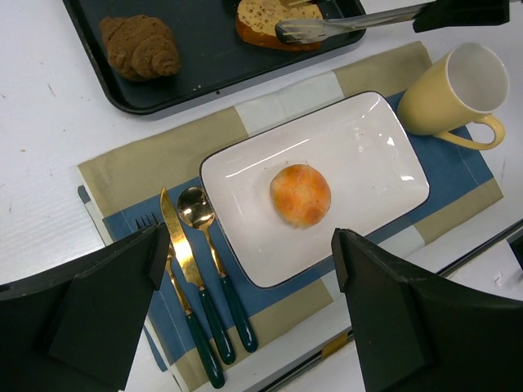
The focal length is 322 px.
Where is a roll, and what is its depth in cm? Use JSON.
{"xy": [301, 195], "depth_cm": 32.9}
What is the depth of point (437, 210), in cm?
40.7
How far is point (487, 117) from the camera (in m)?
0.343
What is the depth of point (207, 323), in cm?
33.3
